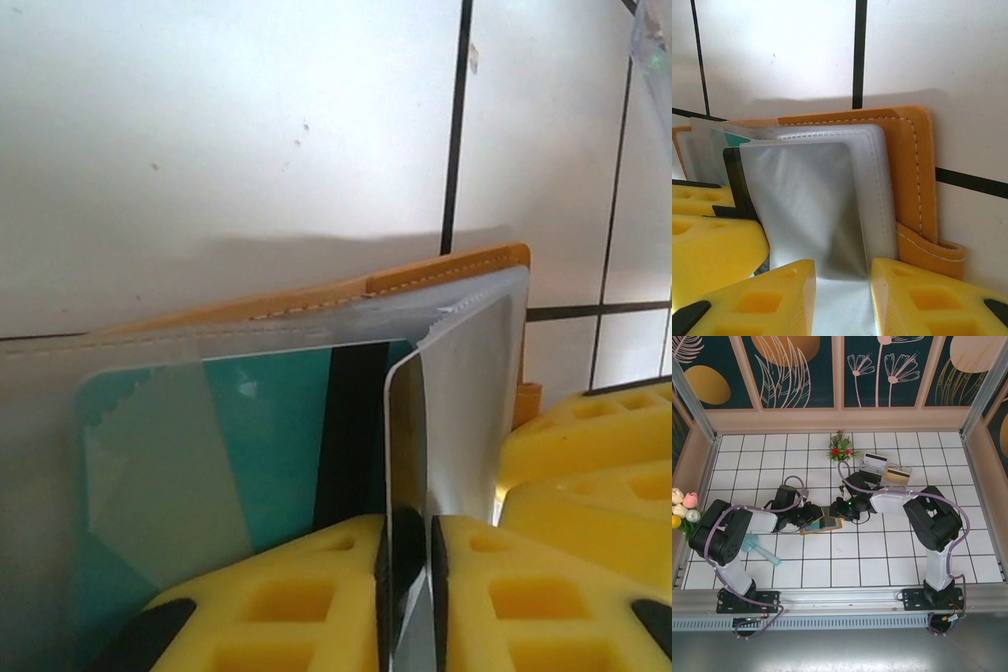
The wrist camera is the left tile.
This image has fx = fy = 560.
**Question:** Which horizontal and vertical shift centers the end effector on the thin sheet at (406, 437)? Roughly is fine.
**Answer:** I'd say 0 cm to the left and 2 cm up.

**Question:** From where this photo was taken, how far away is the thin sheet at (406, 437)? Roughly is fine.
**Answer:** That's 8 cm.

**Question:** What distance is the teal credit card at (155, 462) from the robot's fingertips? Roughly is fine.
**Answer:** The gap is 5 cm.

